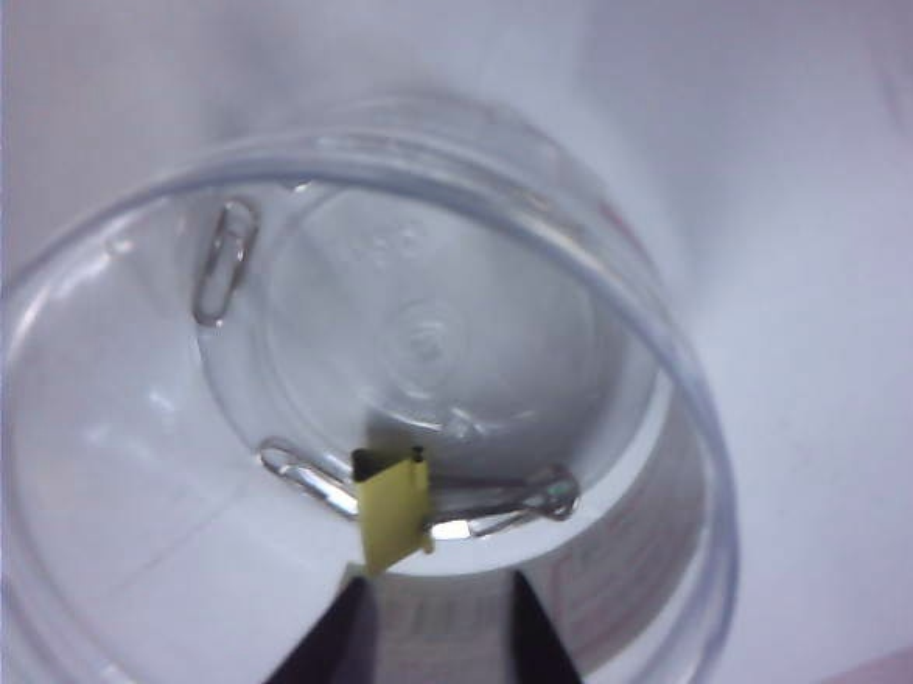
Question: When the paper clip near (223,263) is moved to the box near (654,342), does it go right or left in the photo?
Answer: right

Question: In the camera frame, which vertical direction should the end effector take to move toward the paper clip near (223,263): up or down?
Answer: up

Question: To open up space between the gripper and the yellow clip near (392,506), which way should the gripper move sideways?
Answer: right

